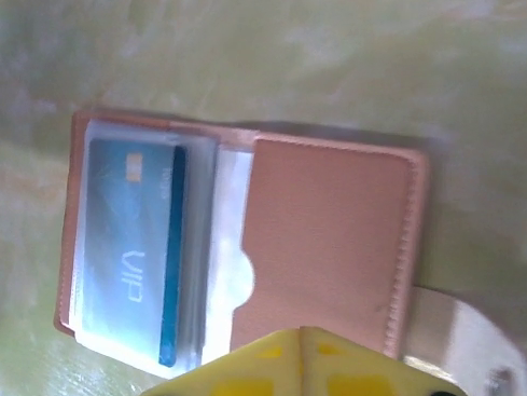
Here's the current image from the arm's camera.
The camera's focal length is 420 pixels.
- Which is farther out, the card holder at [302, 226] or the blue credit card at [136, 178]? Tell me briefly.
- The blue credit card is the farther one.
- Length of the blue credit card at [136, 178] in centimeters? Tell me briefly.
- Estimated 8.6cm.
